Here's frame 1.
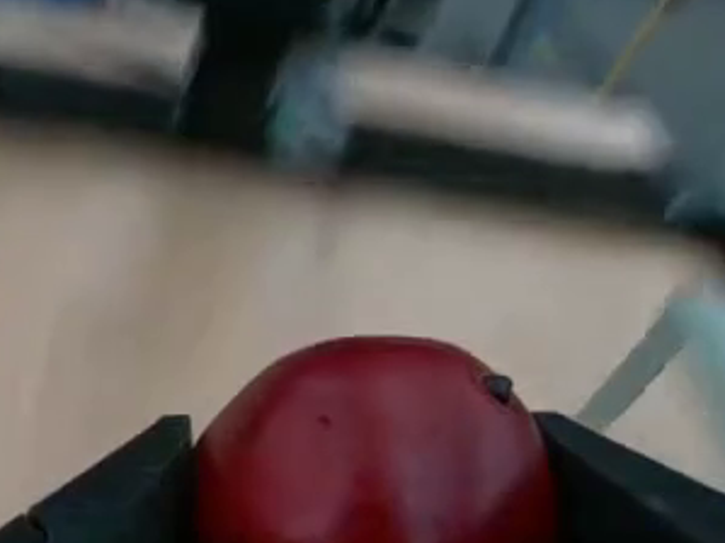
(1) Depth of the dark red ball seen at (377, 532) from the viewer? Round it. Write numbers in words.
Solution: eight centimetres
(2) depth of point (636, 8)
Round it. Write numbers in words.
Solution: three hundred sixty-four centimetres
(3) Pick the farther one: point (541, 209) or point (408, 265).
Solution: point (541, 209)
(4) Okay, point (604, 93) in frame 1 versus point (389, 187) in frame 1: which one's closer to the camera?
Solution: point (389, 187) in frame 1
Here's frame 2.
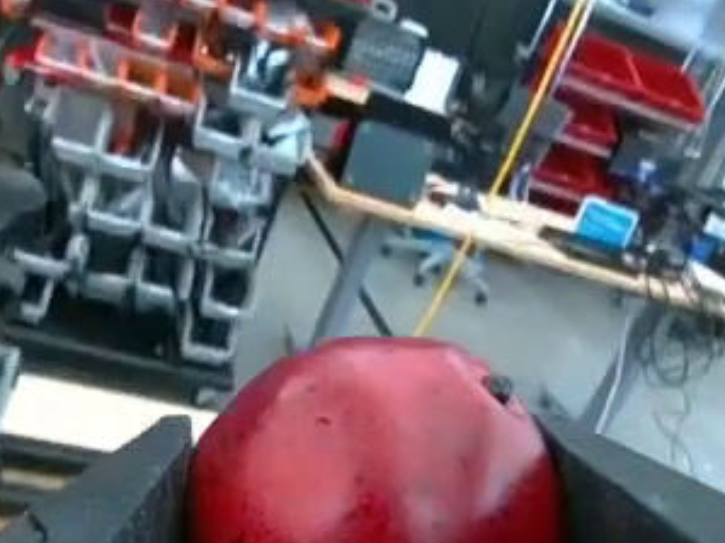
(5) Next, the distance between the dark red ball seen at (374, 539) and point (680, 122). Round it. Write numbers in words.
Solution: five hundred sixty centimetres
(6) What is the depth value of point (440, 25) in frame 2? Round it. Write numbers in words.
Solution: four hundred ninety-nine centimetres
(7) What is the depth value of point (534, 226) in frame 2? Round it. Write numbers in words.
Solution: two hundred fifty-seven centimetres
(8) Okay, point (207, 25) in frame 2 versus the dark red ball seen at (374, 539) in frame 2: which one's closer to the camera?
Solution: the dark red ball seen at (374, 539) in frame 2
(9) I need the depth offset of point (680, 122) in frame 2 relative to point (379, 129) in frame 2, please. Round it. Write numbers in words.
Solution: three hundred seven centimetres
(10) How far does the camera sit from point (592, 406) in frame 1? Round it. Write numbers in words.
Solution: thirty centimetres
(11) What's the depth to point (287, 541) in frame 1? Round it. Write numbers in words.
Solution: eight centimetres
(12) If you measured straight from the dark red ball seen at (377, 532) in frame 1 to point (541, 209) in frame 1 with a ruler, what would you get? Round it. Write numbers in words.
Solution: fifty-one centimetres
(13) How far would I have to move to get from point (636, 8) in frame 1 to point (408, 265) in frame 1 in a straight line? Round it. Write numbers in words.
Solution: three hundred fifty-four centimetres
